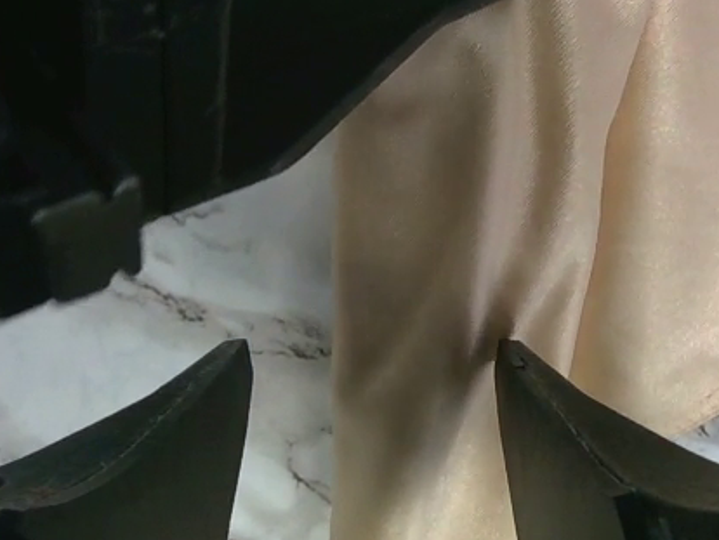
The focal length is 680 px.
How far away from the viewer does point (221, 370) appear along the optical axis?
0.127 meters

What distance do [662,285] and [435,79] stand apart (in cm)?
7.4

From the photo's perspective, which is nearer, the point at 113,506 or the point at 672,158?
the point at 113,506

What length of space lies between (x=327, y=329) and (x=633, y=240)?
7.7cm

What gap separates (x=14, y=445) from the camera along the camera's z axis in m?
0.206

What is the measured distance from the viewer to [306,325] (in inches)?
6.86

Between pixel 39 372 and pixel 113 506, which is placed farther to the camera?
pixel 39 372

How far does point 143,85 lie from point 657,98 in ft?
0.395

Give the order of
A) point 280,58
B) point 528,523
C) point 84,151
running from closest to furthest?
point 84,151
point 280,58
point 528,523

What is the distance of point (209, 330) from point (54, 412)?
0.189 ft

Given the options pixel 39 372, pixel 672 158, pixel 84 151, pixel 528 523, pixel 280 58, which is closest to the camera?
pixel 84 151

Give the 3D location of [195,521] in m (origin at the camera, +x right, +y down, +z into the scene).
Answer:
(-0.026, 0.040, 0.109)

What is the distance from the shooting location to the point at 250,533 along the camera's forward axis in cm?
21.3

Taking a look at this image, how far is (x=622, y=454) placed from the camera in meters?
0.082

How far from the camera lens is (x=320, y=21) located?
72 millimetres

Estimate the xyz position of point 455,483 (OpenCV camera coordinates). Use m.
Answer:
(0.024, 0.053, 0.168)

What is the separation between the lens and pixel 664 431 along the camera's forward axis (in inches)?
6.93

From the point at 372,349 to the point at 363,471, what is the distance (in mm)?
33

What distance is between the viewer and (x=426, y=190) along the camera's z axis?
0.142 meters

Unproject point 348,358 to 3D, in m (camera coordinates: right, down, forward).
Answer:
(-0.002, 0.021, 0.161)

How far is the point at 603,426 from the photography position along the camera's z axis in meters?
0.093

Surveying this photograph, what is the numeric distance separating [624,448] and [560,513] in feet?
0.042

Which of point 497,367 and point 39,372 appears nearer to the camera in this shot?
point 497,367
